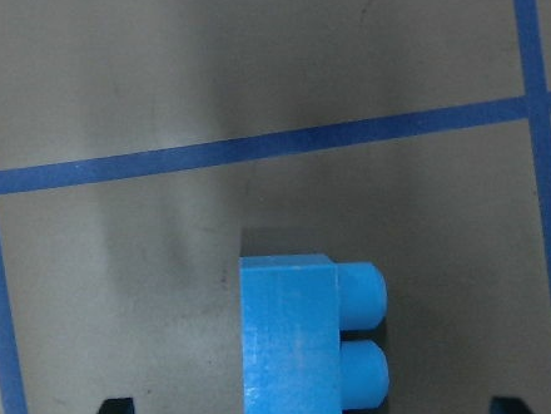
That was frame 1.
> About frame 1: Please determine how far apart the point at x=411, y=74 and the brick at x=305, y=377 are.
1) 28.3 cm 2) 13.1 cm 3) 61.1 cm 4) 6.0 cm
2
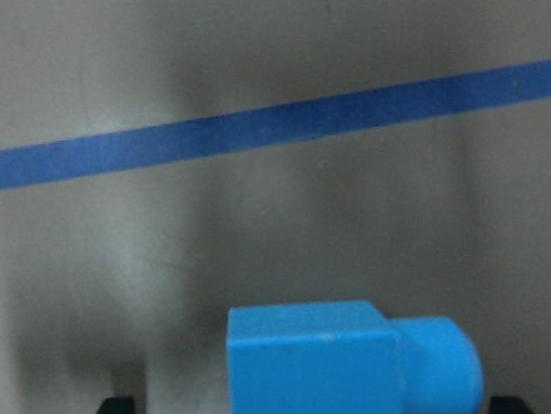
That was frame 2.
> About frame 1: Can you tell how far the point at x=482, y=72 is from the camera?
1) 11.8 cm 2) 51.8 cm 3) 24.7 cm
3
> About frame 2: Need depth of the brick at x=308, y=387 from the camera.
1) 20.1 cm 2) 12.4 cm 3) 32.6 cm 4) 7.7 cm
2
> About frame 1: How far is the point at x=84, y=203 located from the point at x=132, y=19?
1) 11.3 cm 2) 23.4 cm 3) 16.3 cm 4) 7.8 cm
4
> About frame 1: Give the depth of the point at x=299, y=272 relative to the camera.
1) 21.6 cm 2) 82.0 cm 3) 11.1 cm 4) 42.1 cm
1
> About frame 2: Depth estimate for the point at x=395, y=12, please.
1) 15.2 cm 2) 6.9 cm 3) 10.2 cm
1
